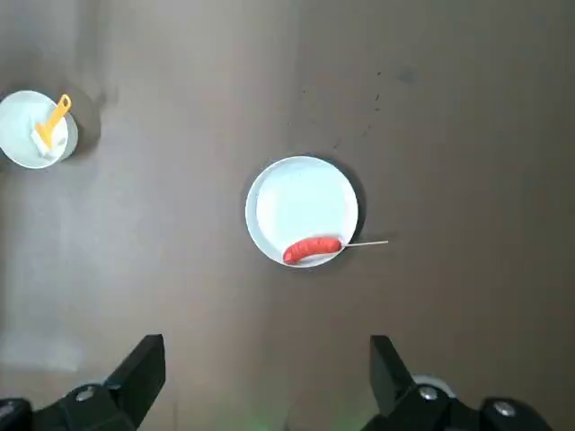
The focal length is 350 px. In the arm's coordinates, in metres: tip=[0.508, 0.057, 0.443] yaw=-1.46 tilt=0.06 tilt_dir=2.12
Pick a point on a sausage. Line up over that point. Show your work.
Sausage: at (306, 247)
Where the gripper would land: (297, 213)
Gap right in the picture ≈ 0.015 m
Gap up in the picture ≈ -0.052 m
Picture right, in the arm's axes = (cos(yaw), sin(yaw)) = (cos(-1.46), sin(-1.46)) = (0.111, -0.994)
Picture up, in the arm's axes = (-sin(yaw), cos(yaw)) = (0.994, 0.111)
Move = gap right × picture right + gap up × picture up = 0.015 × (0.111, -0.994) + (-0.052) × (0.994, 0.111) = (-0.050, -0.021) m
New position = tip + move = (0.508, 0.057) + (-0.050, -0.021) = (0.458, 0.036) m
Distance to move = √((-0.050)² + (-0.021)²) = 0.054 m
Already lined up (within 0.02 m)? 0.054 ≥ 0.02, so no
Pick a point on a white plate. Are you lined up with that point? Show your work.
White plate: at (302, 197)
Where the gripper would land: (297, 213)
Gap right in the picture ≈ 0.008 m
Gap up in the picture ≈ 0.026 m
Picture right, in the arm's axes = (cos(yaw), sin(yaw)) = (cos(-1.46), sin(-1.46)) = (0.111, -0.994)
Picture up, in the arm's axes = (-sin(yaw), cos(yaw)) = (0.994, 0.111)
Move = gap right × picture right + gap up × picture up = 0.008 × (0.111, -0.994) + 0.026 × (0.994, 0.111) = (0.027, -0.005) m
New position = tip + move = (0.508, 0.057) + (0.027, -0.005) = (0.535, 0.052) m
Distance to move = √(0.027² + (-0.005)²) = 0.027 m
Lined up (within 0.02 m)? 0.027 ≥ 0.02, so no
